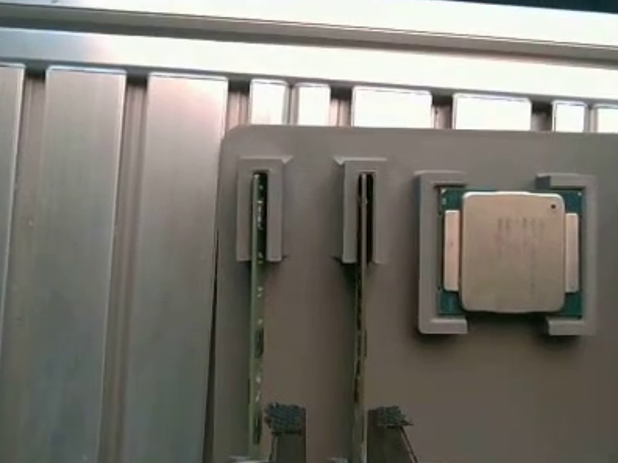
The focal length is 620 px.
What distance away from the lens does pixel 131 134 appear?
23.9 cm

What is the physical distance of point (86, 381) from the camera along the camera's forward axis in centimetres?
23.9

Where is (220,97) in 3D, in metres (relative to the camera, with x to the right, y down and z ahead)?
(-0.034, -0.053, 0.237)

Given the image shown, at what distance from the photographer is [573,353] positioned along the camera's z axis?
0.23m

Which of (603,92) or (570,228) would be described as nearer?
(570,228)

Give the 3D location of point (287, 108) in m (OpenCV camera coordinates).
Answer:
(-0.008, -0.049, 0.239)

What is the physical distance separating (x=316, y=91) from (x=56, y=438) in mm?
167

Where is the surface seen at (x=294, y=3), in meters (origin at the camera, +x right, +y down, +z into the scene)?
(-0.006, -0.090, 0.236)

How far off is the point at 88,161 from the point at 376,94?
0.12 meters

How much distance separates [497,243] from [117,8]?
0.555ft

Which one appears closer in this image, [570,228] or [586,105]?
[570,228]

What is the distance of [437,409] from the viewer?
0.765ft

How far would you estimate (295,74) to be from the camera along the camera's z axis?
237 millimetres

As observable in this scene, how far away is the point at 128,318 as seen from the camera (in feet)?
0.78

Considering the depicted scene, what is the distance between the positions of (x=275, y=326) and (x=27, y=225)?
0.10 meters

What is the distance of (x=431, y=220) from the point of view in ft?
0.73

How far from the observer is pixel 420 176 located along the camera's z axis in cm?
22.3

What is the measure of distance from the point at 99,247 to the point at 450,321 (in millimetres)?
135

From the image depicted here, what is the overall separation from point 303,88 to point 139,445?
151 mm

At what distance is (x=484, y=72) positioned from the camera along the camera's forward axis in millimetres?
240
